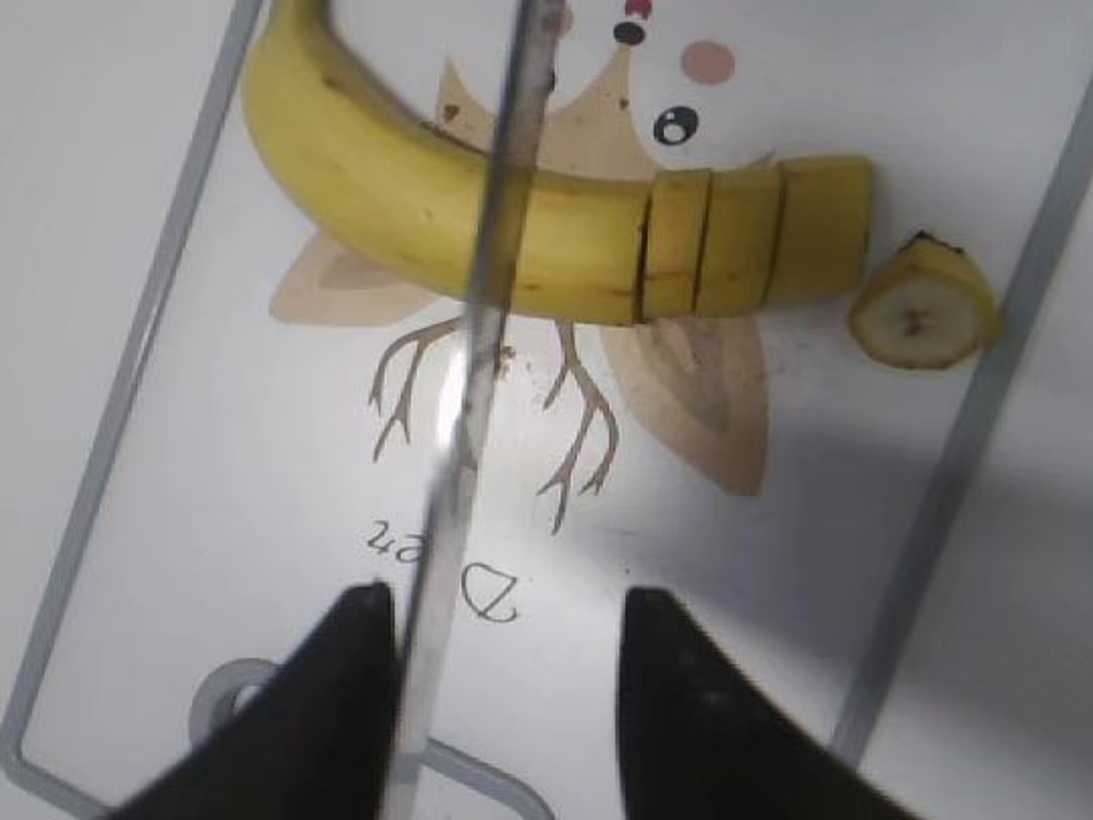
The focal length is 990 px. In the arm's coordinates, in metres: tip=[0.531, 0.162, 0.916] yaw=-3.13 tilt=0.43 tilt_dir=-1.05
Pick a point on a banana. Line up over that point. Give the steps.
Banana: at (926, 310)
Going straight down, the gripper lands at: (610, 528)
Offset right in the image ≈ 0.071 m
Offset up in the image ≈ 0.053 m
Image right, in the arm's axes = (cos(yaw), sin(yaw)) = (cos(-3.13), sin(-3.13)) = (-1.000, -0.012)
Image up, in the arm's axes = (-sin(yaw), cos(yaw)) = (0.012, -1.000)
Move = offset right × image right + offset up × image up = 0.071 × (-1.000, -0.012) + 0.053 × (0.012, -1.000) = (-0.070, -0.054) m
Target = tip + move = (0.531, 0.162) + (-0.070, -0.054) = (0.461, 0.108) m
Length of the move = √((-0.070)² + (-0.054)²) = 0.088 m
Lined up before moving (within 0.02 m)? 0.088 ≥ 0.02, so no
